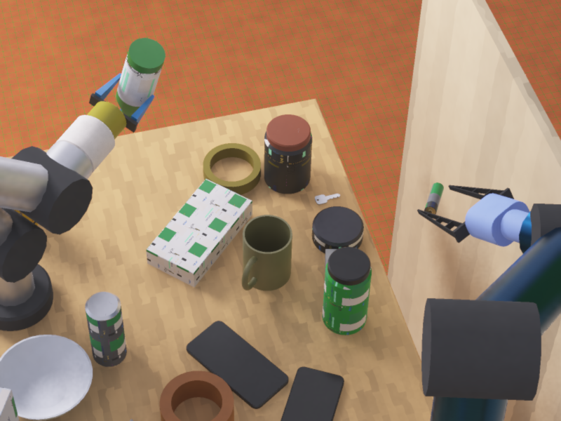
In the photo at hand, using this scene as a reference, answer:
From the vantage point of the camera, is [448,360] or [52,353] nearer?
[448,360]

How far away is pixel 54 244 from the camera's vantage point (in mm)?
2292

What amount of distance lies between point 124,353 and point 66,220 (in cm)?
23.8

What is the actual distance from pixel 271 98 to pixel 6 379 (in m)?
1.553

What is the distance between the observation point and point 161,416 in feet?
6.706

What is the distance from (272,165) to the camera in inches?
91.20

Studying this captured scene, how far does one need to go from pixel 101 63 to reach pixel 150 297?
1.462m

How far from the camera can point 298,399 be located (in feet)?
6.894

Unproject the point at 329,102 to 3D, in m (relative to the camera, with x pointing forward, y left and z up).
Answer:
(3.496, -0.125, 0.272)

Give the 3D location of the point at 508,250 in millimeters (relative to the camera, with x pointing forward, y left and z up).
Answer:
(2234, -367, -64)

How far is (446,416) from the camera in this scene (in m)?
1.530

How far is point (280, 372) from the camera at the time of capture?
2131mm

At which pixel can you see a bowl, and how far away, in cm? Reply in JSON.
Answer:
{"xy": [45, 375], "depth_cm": 212.6}

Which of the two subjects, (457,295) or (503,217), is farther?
(457,295)

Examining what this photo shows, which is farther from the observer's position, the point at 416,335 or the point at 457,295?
the point at 416,335

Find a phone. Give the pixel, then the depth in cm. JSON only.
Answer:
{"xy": [238, 364], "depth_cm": 213.9}

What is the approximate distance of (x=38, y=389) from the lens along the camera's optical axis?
6.923 feet

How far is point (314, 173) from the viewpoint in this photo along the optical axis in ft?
7.867

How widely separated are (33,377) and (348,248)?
1.712 ft
